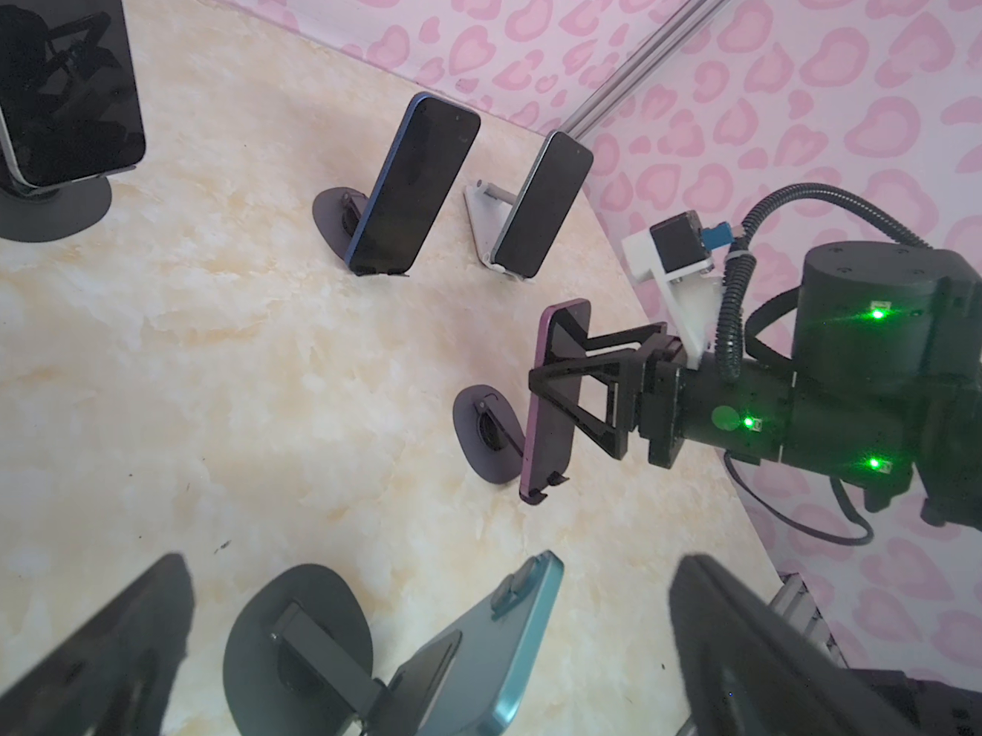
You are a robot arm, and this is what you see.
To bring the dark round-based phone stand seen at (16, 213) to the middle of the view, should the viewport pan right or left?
left

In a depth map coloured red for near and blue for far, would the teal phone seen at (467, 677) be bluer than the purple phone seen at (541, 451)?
no

